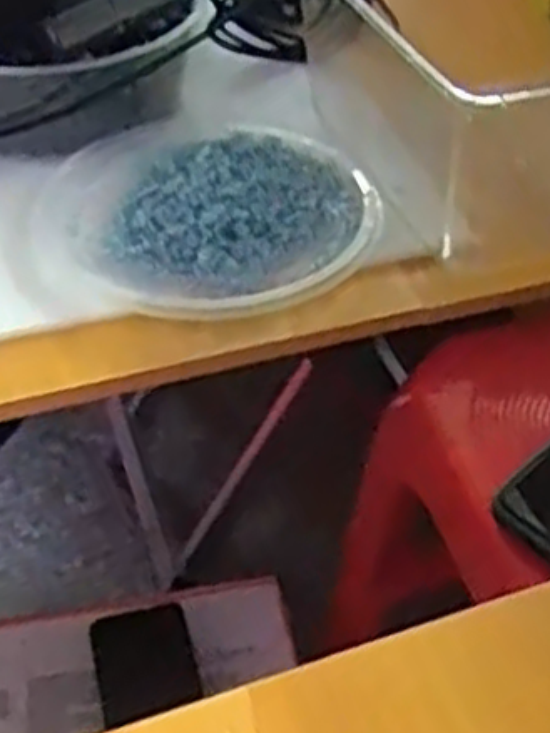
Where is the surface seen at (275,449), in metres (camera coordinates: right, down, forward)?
(0.001, 0.093, 1.261)

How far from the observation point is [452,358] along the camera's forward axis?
75.5 cm

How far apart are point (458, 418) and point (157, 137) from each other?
1.095 ft

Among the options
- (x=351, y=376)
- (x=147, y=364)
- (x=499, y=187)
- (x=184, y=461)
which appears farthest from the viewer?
(x=184, y=461)

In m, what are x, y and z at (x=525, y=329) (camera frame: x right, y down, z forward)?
(0.173, -0.025, 0.760)

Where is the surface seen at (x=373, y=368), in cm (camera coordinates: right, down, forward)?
(10.8, 0.2, 121.8)

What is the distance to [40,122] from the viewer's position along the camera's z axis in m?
0.827

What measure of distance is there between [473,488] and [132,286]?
25.8 centimetres

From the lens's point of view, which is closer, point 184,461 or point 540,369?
point 540,369

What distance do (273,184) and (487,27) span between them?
561 millimetres

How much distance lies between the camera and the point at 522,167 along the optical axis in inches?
34.81

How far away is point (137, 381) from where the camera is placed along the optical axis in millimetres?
696

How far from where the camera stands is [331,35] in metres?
0.956

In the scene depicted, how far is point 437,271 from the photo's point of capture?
762 millimetres

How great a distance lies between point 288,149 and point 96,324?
21.9cm

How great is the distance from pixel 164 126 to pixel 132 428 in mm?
498

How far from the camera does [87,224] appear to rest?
0.792 meters

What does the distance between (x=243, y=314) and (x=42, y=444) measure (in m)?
0.634

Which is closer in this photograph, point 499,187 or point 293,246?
point 293,246

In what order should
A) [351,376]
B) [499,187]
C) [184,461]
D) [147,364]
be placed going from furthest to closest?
[184,461], [351,376], [499,187], [147,364]

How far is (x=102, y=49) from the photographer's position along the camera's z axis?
78.4 centimetres

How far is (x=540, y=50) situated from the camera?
1155mm

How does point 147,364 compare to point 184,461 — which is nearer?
point 147,364
